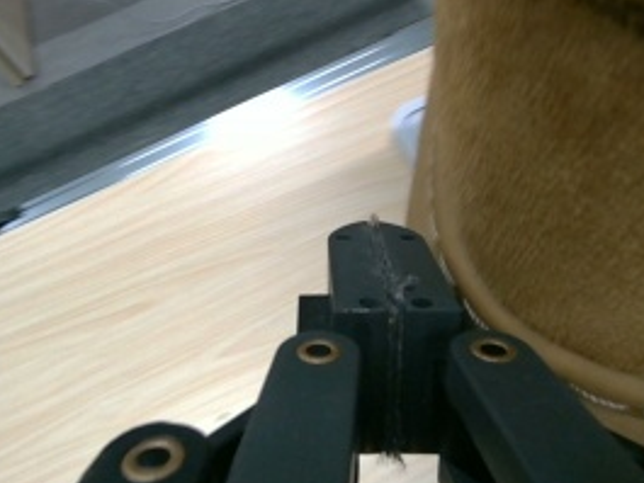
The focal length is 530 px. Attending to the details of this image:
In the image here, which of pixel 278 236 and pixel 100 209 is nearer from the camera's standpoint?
pixel 278 236

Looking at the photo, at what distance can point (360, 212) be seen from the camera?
0.363 meters

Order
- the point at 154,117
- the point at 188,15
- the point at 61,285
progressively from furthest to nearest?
the point at 188,15 → the point at 154,117 → the point at 61,285

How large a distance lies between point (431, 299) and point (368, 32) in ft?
4.644

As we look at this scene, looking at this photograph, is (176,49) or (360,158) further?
(176,49)

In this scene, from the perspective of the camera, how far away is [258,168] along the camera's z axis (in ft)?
1.306

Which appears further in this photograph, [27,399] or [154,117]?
[154,117]

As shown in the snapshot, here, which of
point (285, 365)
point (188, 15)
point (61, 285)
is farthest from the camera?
point (188, 15)

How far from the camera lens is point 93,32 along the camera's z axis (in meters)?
1.605

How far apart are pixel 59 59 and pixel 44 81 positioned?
8.9cm

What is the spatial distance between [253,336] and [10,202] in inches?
49.53

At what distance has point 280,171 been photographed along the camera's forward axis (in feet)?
1.291

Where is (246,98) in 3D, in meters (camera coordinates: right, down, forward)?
(-0.193, -0.369, 1.348)

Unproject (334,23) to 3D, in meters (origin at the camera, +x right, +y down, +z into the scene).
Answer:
(0.033, -0.596, 1.417)

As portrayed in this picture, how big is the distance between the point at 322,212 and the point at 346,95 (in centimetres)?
10.9

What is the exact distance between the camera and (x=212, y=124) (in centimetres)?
132.6

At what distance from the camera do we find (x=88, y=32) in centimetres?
161.0

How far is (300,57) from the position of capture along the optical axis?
1.383 m

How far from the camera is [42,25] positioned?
168.1cm

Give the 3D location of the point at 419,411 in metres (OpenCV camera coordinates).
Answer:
(0.015, 0.026, 0.082)

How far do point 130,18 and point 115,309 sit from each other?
150.6 centimetres

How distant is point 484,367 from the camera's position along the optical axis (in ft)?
0.225

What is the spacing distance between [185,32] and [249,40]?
20.9cm
